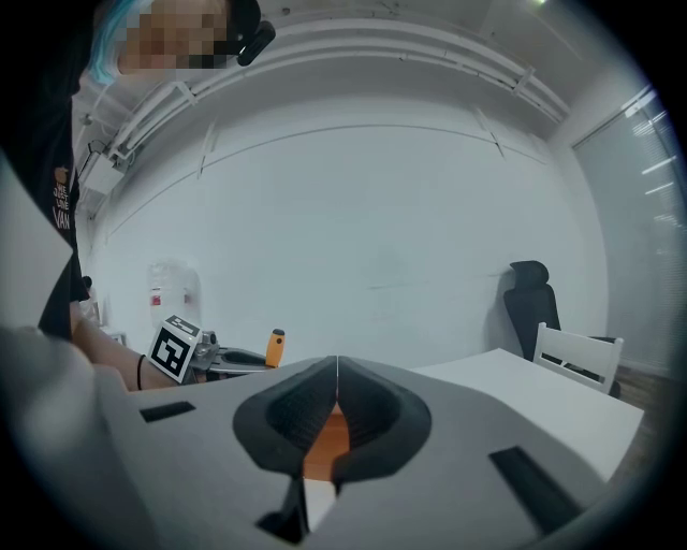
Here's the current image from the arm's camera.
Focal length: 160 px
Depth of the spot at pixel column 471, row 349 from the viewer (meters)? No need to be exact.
0.74 meters

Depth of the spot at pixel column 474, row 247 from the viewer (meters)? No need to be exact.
0.78 meters

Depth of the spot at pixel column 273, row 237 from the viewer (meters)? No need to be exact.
0.85 meters

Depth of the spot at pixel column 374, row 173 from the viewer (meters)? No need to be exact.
0.85 meters

